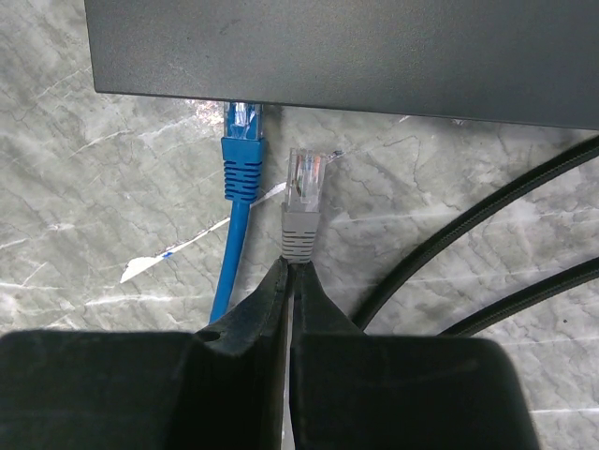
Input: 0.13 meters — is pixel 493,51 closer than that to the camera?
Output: Yes
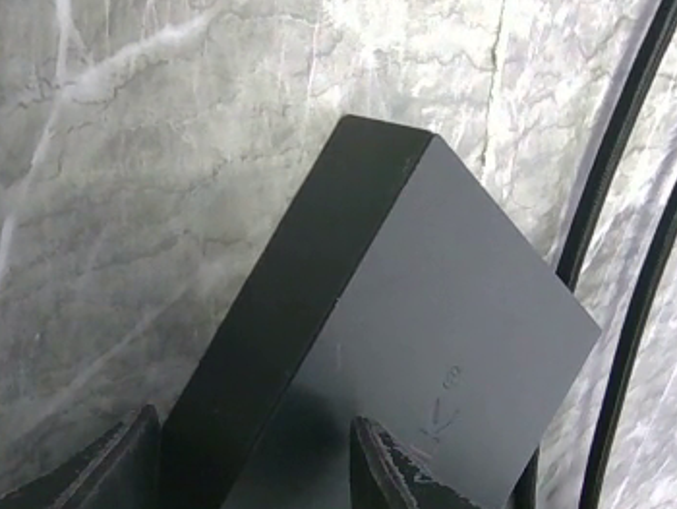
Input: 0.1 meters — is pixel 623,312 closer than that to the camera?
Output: No
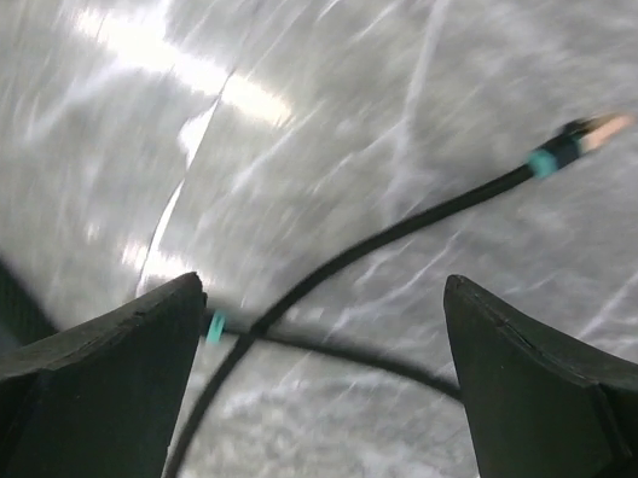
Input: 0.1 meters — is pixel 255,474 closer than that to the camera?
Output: No
